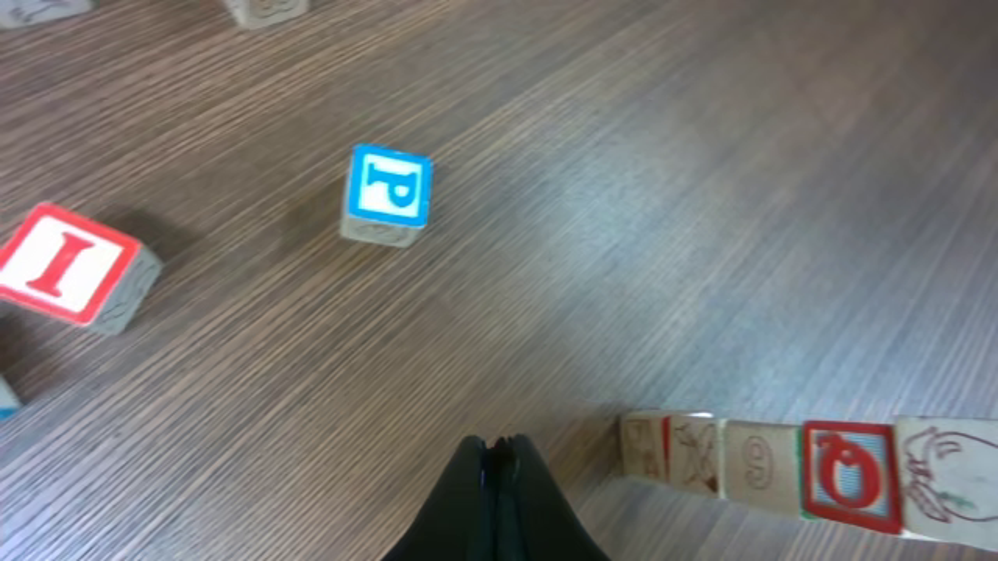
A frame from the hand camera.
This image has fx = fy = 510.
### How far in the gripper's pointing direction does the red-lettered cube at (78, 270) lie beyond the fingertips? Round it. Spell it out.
Seven centimetres

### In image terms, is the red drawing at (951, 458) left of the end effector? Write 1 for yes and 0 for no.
0

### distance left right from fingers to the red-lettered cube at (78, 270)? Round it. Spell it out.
Left: thirteen centimetres

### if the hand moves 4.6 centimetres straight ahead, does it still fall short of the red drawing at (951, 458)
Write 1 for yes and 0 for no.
0

